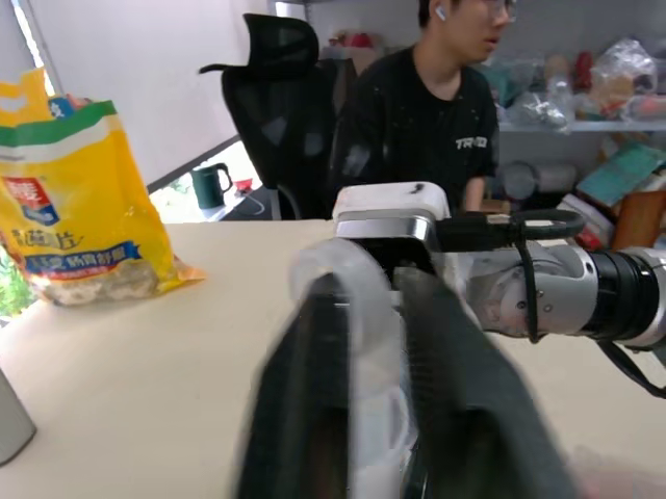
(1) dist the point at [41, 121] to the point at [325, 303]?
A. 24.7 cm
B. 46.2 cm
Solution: B. 46.2 cm
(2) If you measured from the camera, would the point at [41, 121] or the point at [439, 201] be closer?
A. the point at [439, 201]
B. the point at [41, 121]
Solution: A. the point at [439, 201]
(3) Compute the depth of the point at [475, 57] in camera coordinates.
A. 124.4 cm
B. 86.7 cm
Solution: B. 86.7 cm
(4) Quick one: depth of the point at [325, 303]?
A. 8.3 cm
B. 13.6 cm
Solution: A. 8.3 cm
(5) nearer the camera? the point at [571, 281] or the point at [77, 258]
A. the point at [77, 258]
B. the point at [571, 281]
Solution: B. the point at [571, 281]
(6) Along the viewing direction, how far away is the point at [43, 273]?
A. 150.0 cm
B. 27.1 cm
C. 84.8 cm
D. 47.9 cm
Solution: D. 47.9 cm
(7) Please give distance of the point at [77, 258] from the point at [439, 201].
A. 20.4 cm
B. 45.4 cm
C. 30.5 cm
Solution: B. 45.4 cm
